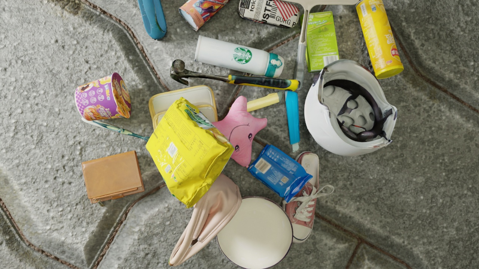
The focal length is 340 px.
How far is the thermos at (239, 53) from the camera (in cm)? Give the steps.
Edge pixels: (196, 48), (283, 68)
Real size across the view: about 22.8 cm
Size in the image = sqrt((283 - 196)^2 + (68 - 48)^2) = 89 px
Distance from the camera = focal length * real size / size in the image = 340 * 22.8 / 89 = 87.1 cm
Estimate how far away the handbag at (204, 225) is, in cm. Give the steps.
Edge pixels: (236, 184), (170, 265)
Real size across the view: about 24.4 cm
Size in the image = sqrt((236 - 170)^2 + (265 - 184)^2) = 104 px
Distance from the camera = focal length * real size / size in the image = 340 * 24.4 / 104 = 79.8 cm
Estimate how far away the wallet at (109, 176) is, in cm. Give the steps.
Edge pixels: (85, 183), (140, 171)
Real size across the view: about 13.9 cm
Size in the image = sqrt((140 - 85)^2 + (183 - 171)^2) = 56 px
Distance from the camera = focal length * real size / size in the image = 340 * 13.9 / 56 = 84.4 cm
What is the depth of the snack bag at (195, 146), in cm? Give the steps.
Edge pixels: (158, 123), (215, 180)
Real size across the view: about 17.4 cm
Size in the image = sqrt((215 - 158)^2 + (180 - 123)^2) = 81 px
Distance from the camera = focal length * real size / size in the image = 340 * 17.4 / 81 = 73.0 cm
